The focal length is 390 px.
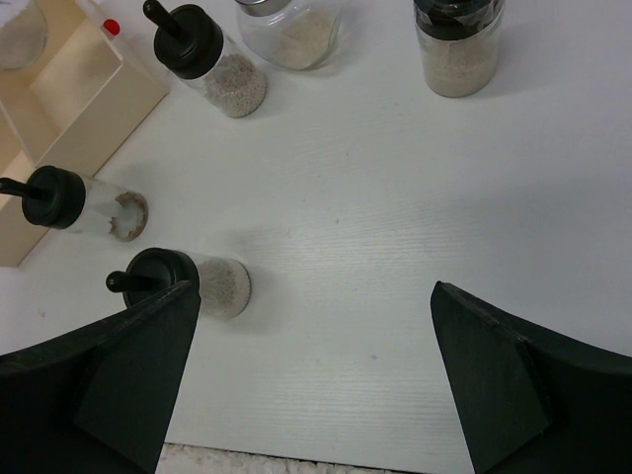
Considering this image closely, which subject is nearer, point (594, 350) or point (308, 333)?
point (594, 350)

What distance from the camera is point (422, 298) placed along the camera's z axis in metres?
0.34

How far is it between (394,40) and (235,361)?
1.186 ft

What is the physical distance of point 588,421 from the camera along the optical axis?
0.203 ft

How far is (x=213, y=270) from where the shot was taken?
1.155 feet

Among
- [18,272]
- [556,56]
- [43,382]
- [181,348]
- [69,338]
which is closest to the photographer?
[43,382]

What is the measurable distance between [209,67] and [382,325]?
0.28 metres

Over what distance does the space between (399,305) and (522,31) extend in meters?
0.27

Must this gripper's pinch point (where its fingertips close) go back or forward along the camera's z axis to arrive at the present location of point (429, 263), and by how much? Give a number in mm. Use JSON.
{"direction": "forward", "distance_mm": 194}

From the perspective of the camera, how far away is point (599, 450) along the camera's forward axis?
0.204 feet

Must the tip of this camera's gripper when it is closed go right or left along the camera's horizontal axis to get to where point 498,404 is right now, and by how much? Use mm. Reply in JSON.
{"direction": "right", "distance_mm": 45}

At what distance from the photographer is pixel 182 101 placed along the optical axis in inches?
18.75

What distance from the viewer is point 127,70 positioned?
17.13 inches

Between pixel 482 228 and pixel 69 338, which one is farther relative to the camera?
pixel 482 228

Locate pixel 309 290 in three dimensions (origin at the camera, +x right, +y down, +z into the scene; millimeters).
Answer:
(-3, 54, 378)

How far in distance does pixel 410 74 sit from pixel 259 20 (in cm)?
15.1

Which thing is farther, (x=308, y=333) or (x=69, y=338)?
(x=308, y=333)

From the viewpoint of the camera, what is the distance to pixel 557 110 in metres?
0.33

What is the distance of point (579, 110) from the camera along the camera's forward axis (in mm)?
319

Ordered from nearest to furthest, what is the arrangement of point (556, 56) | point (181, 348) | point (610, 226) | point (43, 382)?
point (43, 382)
point (181, 348)
point (610, 226)
point (556, 56)

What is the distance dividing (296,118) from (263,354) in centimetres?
24.5

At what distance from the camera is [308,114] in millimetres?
410

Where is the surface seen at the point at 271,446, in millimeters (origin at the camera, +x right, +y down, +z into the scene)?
(-39, 201, 367)

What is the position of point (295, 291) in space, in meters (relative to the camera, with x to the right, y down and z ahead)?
(-0.017, 0.055, 0.383)

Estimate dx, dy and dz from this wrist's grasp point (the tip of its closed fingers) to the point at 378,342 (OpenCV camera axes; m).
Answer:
(0.059, 0.075, 0.198)

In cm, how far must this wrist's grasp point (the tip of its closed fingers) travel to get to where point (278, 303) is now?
24.5

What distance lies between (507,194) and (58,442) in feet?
1.12
